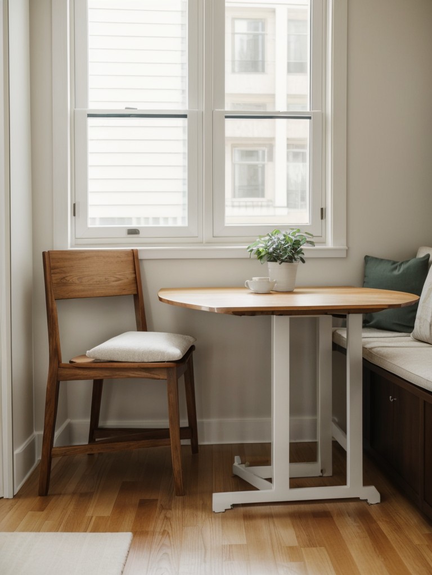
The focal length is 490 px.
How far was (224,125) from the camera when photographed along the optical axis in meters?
2.51

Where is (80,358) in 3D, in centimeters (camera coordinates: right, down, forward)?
(-57, 30, 209)

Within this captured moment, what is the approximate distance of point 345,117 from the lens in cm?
248

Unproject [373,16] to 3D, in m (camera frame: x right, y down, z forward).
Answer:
(0.79, -1.36, 2.48)

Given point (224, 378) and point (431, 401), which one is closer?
point (431, 401)

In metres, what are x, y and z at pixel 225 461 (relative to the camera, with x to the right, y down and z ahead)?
(0.04, 0.80, 2.27)

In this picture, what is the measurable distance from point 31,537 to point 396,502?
131 centimetres

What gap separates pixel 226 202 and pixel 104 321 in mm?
865

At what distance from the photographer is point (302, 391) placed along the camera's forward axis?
100 inches

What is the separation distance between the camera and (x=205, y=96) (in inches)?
97.8

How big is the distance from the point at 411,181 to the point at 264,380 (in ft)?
4.19

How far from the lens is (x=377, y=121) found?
8.25 feet

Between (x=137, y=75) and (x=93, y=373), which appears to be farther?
(x=137, y=75)

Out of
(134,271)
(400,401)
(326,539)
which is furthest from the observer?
(134,271)

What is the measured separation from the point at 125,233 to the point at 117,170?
318mm

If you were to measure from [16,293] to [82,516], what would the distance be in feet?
3.05

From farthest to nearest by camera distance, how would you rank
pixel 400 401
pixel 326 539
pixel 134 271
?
pixel 134 271
pixel 400 401
pixel 326 539

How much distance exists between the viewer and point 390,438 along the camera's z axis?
2.03 meters

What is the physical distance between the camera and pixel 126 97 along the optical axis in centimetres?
250

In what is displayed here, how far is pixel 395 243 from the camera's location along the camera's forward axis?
2559 millimetres

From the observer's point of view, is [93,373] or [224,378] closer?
[93,373]

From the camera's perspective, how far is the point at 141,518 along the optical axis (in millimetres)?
1765

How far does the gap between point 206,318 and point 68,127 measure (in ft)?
3.77
